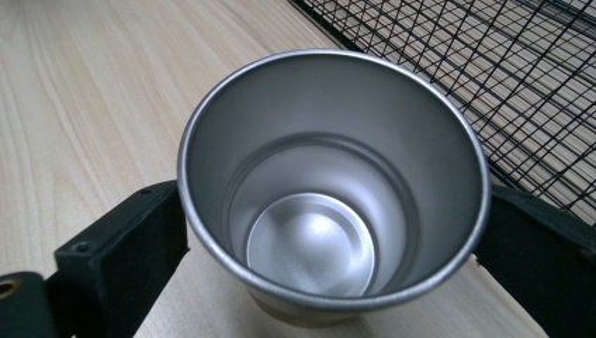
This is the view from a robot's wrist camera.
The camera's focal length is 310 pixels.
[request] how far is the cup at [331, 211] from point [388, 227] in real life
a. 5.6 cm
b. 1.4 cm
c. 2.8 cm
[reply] c
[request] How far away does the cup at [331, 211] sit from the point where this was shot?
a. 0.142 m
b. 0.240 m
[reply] a
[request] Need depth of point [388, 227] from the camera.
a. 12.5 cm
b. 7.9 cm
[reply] a
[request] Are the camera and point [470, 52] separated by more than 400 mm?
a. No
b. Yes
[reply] a
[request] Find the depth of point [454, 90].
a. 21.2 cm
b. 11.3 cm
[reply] a
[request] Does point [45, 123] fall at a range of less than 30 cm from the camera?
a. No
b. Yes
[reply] b
